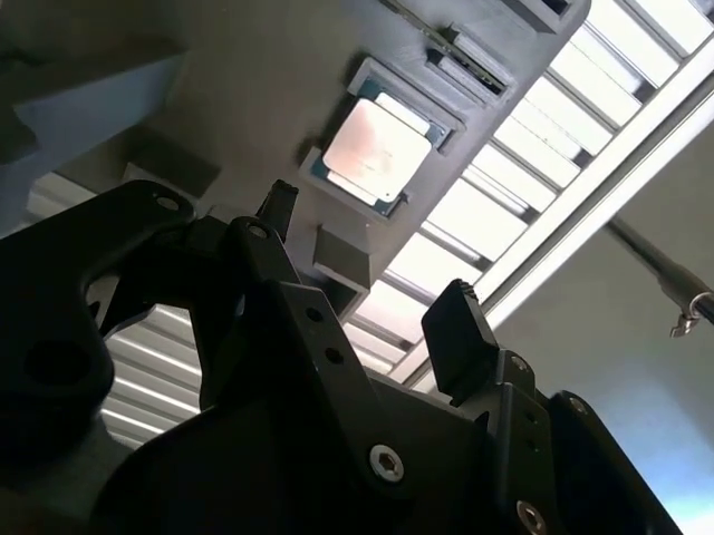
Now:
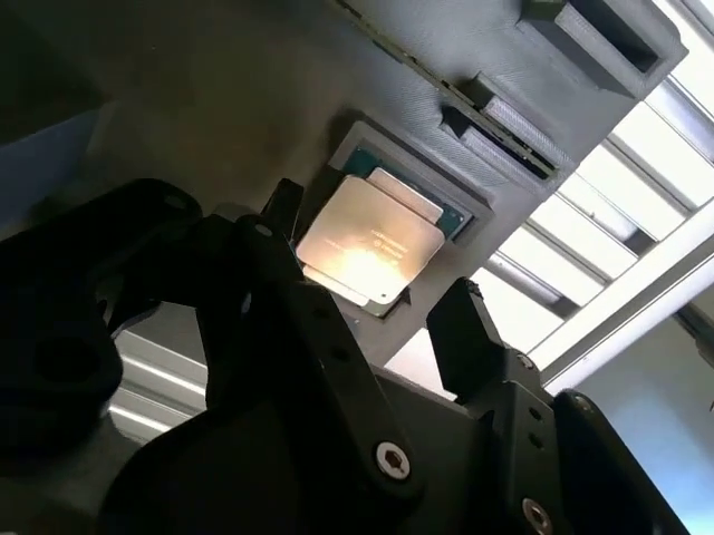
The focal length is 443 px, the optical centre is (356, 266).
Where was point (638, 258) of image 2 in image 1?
[581, 169]
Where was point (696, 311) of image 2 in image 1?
[658, 253]
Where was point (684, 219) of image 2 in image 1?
[611, 136]
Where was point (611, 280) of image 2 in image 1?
[562, 189]
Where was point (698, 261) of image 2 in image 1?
[627, 171]
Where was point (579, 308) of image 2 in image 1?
[539, 214]
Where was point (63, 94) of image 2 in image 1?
[158, 44]
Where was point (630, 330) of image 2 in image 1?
[580, 232]
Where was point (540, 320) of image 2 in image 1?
[509, 227]
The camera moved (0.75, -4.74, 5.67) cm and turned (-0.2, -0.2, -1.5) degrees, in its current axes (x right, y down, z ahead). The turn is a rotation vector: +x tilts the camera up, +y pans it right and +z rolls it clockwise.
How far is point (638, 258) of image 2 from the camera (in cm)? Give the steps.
Match in image 1: (581, 169)
Lens distortion: small
Corrected for the turn = (581, 169) rotated by (0.2, 0.2, 1.5) degrees = (586, 173)
Parallax in y = 173 - 258 = -85 px
Pixels from centre = 173 - 266 = -93 px
Depth = (focal length · move down - pixels from centre · move ahead) / parallax = (443 · (-4.74) - (-93) · 5.67) / (-85) = (-2099.82 - (-527.31)) / (-85) = -1572.51 / (-85) = 18.5 cm
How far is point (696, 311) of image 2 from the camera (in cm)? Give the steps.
Match in image 1: (658, 253)
Lens distortion: small
Corrected for the turn = (658, 253) rotated by (0.2, 0.2, 1.5) degrees = (661, 259)
Parallax in y = 259 - 311 = -52 px
Pixels from centre = 259 - 266 = -7 px
Depth = (focal length · move down - pixels from centre · move ahead) / parallax = (443 · (-4.74) - (-7) · 5.67) / (-52) = (-2099.82 - (-39.69)) / (-52) = -2060.13 / (-52) = 39.6 cm
